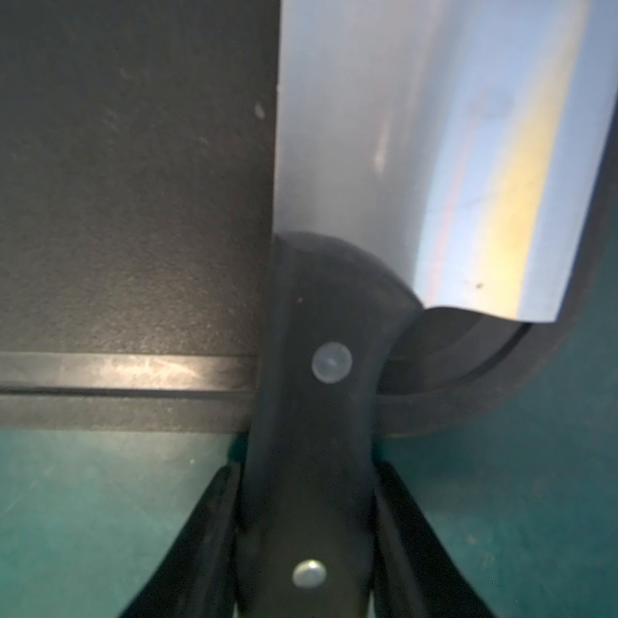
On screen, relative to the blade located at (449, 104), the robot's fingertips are lower.
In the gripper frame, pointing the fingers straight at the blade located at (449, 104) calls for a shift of 2.7 cm right and 9.0 cm up.
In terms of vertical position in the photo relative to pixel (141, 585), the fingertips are further up.
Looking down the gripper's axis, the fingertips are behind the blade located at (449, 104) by 1.7 cm.
